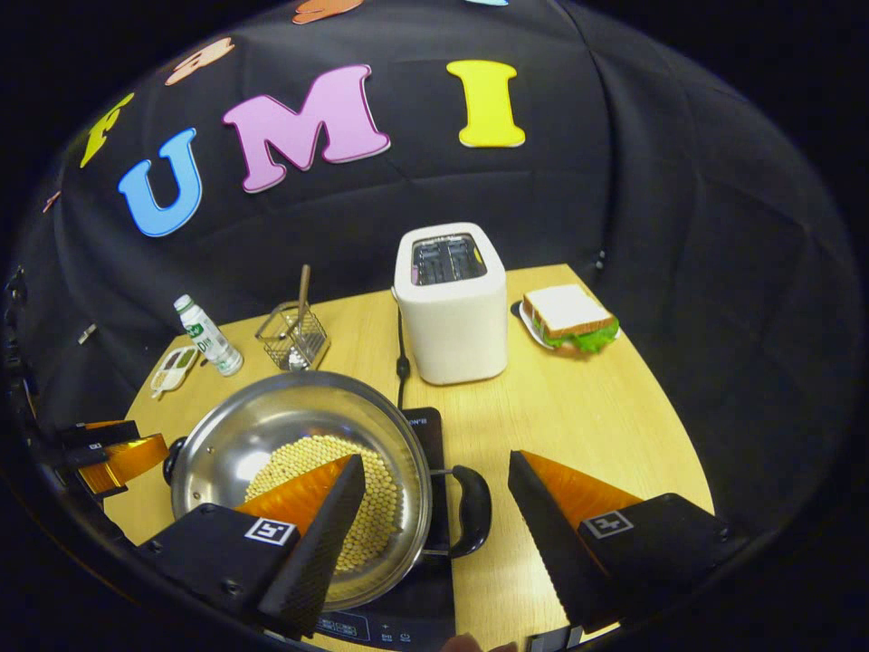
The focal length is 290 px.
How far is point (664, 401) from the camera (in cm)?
27.9
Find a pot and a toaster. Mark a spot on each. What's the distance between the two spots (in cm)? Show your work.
Pot: pixel (250, 441), depth ≈ 26.9 cm
Toaster: pixel (450, 303), depth ≈ 29.5 cm
Gap across the image ≈ 29.0 cm
Depth gap = 29.5 − 26.9 = 2.6 cm
Straight-line distance = √(gap across the image² + depth gap²) = √(29.0² + 2.6²) = 29.1 cm
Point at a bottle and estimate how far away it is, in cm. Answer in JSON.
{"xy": [206, 336], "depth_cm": 44.3}
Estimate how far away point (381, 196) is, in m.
0.619
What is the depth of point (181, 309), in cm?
39.3
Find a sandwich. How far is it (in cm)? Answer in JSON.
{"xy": [569, 317], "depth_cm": 37.4}
